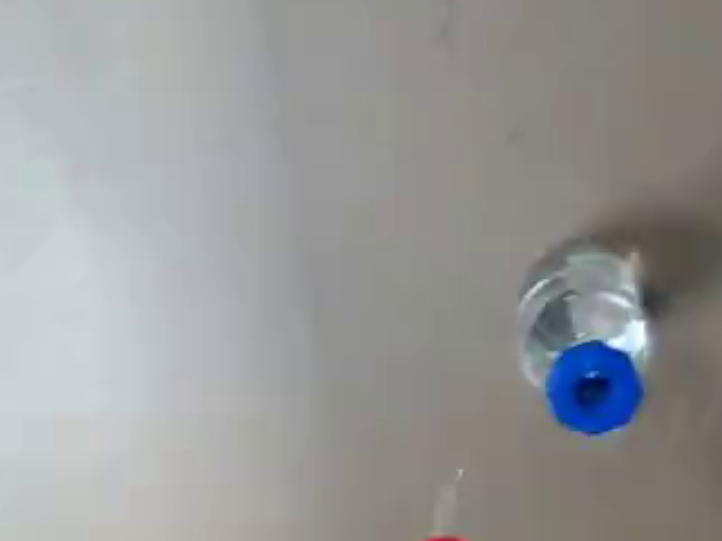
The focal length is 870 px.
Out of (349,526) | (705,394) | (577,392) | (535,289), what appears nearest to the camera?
(577,392)

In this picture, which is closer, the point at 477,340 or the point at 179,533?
the point at 477,340

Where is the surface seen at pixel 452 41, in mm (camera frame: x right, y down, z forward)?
(41, -100, 380)

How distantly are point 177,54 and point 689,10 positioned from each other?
0.737 ft

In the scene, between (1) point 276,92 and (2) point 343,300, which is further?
(2) point 343,300

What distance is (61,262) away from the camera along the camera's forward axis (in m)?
0.446

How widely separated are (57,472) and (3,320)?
8.9 centimetres

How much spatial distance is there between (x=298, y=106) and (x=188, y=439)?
18.7 centimetres

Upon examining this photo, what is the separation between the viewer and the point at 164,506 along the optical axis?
0.486 m

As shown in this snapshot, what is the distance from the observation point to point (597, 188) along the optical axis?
1.277ft

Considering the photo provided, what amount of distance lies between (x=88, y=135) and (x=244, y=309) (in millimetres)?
107

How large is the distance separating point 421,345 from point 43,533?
0.245 meters

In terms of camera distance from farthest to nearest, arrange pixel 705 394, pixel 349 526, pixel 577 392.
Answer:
pixel 349 526 → pixel 705 394 → pixel 577 392

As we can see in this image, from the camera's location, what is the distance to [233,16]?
39.3 centimetres

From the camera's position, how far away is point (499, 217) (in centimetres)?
40.2

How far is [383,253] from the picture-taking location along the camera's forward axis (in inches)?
16.42

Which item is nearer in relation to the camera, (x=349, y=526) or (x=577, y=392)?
(x=577, y=392)

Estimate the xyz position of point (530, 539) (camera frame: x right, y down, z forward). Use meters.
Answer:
(0.092, 0.147, 0.457)

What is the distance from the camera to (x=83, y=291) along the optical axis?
44.9cm

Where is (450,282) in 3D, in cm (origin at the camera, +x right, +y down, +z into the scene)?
(4.4, 0.6, 41.6)

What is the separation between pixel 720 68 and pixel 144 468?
1.160ft

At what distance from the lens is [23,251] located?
1.469 ft

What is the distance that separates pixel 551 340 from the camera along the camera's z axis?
0.339 meters
